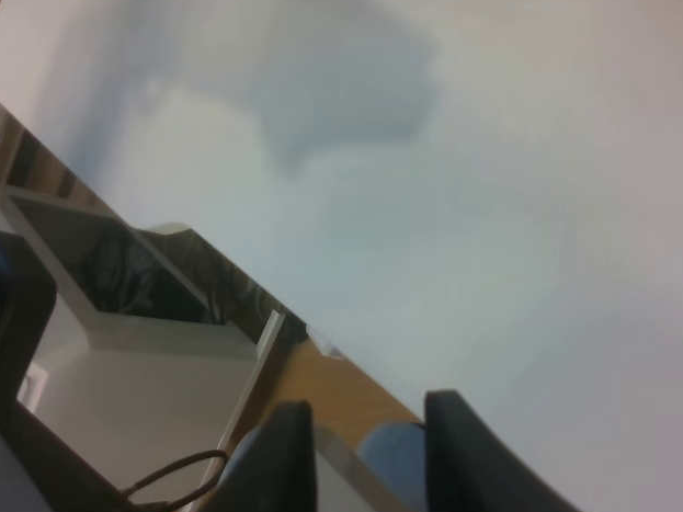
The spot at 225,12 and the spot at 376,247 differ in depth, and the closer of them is the spot at 376,247.
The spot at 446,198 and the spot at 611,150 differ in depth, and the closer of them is the spot at 611,150.
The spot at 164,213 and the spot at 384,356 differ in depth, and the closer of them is the spot at 384,356.
